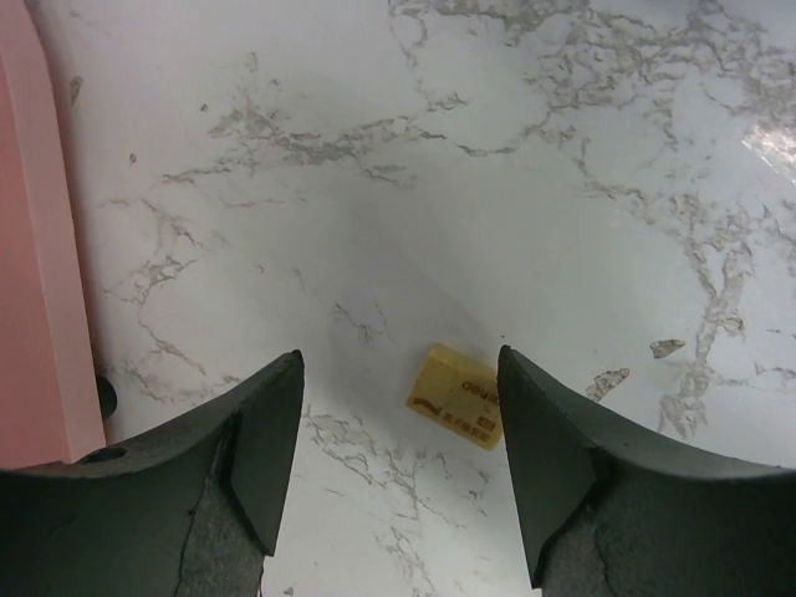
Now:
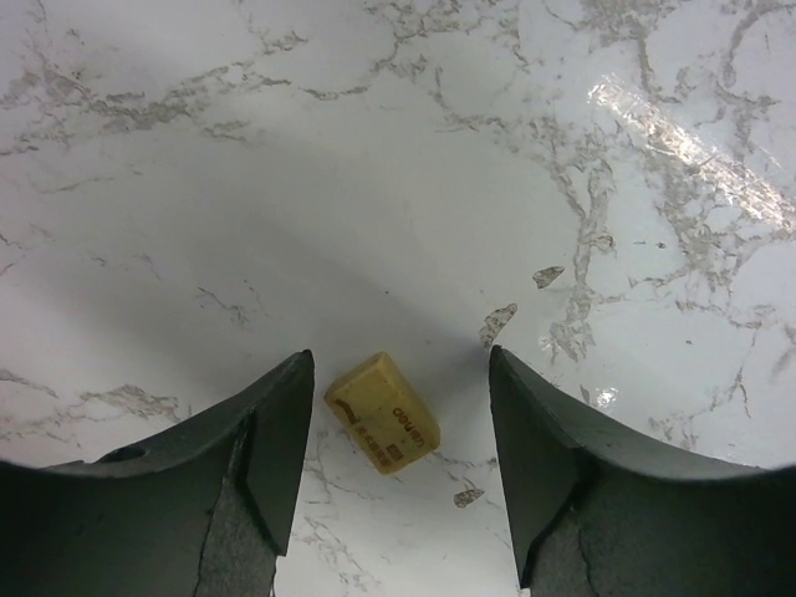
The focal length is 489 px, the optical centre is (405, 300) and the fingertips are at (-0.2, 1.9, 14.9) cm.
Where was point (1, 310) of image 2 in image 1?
[179, 296]
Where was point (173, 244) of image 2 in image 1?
[321, 263]
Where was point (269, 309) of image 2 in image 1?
[393, 333]
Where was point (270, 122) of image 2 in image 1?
[422, 170]
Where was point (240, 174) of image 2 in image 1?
[389, 211]
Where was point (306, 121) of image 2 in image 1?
[454, 172]
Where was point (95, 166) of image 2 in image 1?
[270, 189]
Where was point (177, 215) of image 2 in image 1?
[329, 239]
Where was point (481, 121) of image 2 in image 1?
[621, 191]
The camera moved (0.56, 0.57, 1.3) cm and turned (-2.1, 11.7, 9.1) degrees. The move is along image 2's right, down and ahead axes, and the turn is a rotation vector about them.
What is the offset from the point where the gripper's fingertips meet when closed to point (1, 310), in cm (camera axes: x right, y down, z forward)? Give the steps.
Same point in image 1: (179, 296)
Lens distortion: small
Corrected for the turn = (179, 296) rotated by (2.1, -11.7, -9.1) degrees = (45, 325)
Parallax in x = 45 − 1 = 44 px
Pixels from centre = 45 − 405 = -360 px
Depth = (focal length × move right − pixels from centre × move ahead) / parallax = (489 × 0.56 − (-360) × 1.3) / 44 = (273.84 − (-468)) / 44 = 741.84 / 44 = 16.9 cm
Right of the camera ≈ -14.2 cm
Down from the camera ≈ 0.3 cm
Offset = (right, down, depth) − fingertips = (-14.2, 0.3, 16.9) − (-0.2, 1.9, 14.9) = (-14.0, -1.6, 2.0) cm
Between the fingers? no
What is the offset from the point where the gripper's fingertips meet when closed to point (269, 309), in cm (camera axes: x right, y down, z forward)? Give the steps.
Same point in image 1: (393, 333)
Lens distortion: small
Corrected for the turn = (393, 333) rotated by (2.1, -11.7, -9.1) degrees = (296, 325)
Parallax in x = 296 − 269 = 27 px
Pixels from centre = 296 − 405 = -109 px
Depth = (focal length × move right − pixels from centre × move ahead) / parallax = (489 × 0.56 − (-109) × 1.3) / 27 = (273.84 − (-141.7)) / 27 = 415.54 / 27 = 15.4 cm
Right of the camera = (x − centre x) × depth / focal length = (269 − 405) × 15.4 / 489 = -4.3 cm
Down from the camera = (y − centre y) × depth / focal length = (309 − 300) × 15.4 / 489 = 0.3 cm
Offset = (right, down, depth) − fingertips = (-4.3, 0.3, 15.4) − (-0.2, 1.9, 14.9) = (-4.1, -1.6, 0.5) cm
Between the fingers? no
